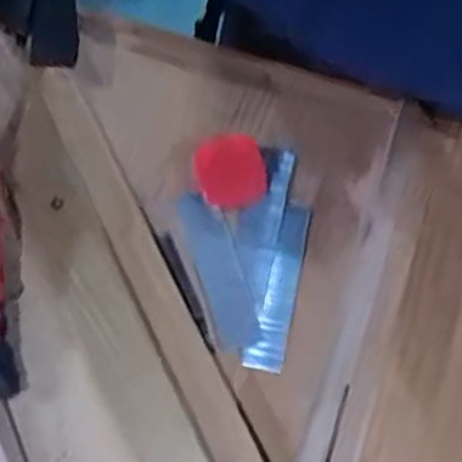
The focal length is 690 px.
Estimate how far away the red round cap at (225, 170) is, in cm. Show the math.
Opposite edges: (231, 132), (230, 209)
True size ≈ 5.5 cm
Size in the image = sqrt((231 - 230)^2 + (209 - 132)^2) = 77 px
Depth = focal length * true size / size in the image = 690 * 5.5 / 77 = 49.3 cm
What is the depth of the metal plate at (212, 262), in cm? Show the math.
Opposite edges: (193, 192), (244, 346)
True size ≈ 11.1 cm
Size in the image = sqrt((244 - 193)^2 + (346 - 192)^2) = 162 px
Depth = focal length * true size / size in the image = 690 * 11.1 / 162 = 47.3 cm
